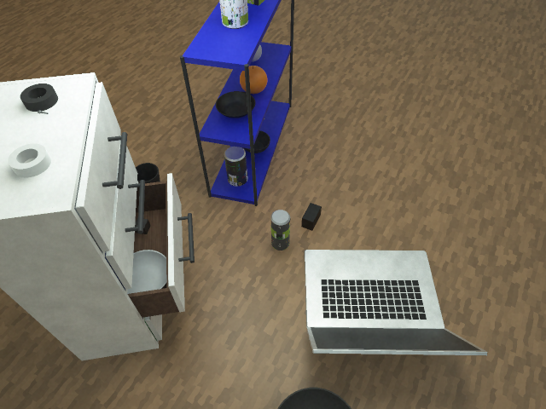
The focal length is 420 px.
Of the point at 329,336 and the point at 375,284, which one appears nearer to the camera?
the point at 329,336

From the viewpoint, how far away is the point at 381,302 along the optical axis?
43.35 inches

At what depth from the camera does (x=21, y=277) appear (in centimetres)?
71.3

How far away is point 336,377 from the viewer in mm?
997

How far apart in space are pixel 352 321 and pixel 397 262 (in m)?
0.23

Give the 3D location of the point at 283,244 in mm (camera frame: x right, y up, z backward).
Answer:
(30, -113, -1190)

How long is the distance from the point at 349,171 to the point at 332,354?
0.62 metres

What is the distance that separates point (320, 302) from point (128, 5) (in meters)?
1.87

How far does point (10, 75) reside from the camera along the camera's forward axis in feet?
5.84

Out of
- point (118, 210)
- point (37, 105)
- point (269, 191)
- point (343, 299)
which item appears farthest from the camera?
point (269, 191)

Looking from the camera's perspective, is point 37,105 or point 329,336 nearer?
point 37,105

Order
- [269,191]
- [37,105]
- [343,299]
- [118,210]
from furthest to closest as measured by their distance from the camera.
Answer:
[269,191], [343,299], [118,210], [37,105]

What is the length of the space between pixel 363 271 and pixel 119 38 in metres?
1.58

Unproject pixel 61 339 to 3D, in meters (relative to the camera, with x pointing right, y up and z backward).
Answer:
(-0.464, -0.297, -0.920)

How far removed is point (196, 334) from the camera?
1.06 m

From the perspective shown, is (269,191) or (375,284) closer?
(375,284)

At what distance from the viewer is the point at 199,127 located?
1.56 meters

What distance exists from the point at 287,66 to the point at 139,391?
137.2cm

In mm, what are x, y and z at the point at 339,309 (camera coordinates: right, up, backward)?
(172, -274, -1089)

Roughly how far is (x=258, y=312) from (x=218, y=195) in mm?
414

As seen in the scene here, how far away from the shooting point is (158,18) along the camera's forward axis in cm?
206.9

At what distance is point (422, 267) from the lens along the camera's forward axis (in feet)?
3.82

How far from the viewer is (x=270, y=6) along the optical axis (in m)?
1.10
